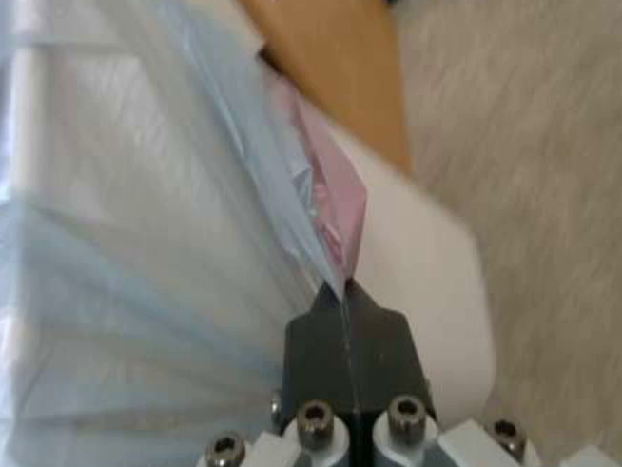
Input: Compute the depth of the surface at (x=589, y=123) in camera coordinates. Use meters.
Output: ~0.513 m
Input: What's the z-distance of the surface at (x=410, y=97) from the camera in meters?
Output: ~0.675 m
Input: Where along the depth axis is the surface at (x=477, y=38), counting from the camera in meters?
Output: ~0.646 m
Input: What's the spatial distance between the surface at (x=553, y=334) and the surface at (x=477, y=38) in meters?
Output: ~0.337 m
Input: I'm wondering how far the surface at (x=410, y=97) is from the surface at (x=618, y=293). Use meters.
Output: ~0.340 m
